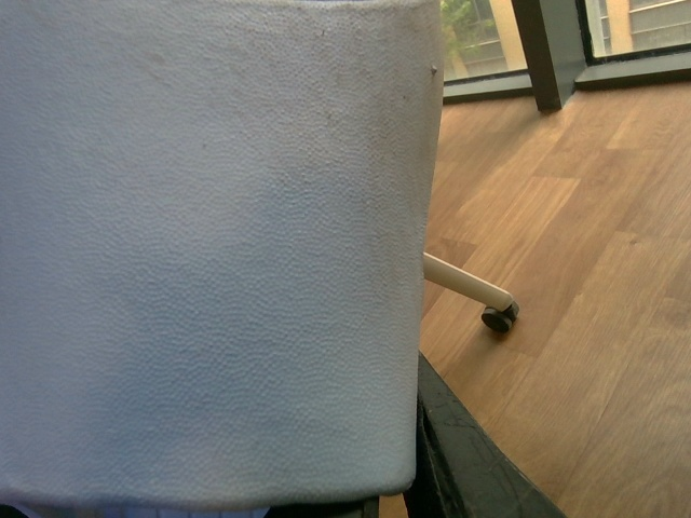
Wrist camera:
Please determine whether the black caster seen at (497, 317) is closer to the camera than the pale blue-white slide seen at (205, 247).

No

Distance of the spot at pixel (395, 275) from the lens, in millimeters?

Maybe 67 mm.

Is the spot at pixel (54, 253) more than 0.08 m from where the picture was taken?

No

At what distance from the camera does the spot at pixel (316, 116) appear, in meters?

0.059 m, roughly.

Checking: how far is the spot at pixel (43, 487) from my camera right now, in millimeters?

It's about 61 mm away.

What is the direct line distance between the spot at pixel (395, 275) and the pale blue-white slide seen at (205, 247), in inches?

Looks like 1.1 in.

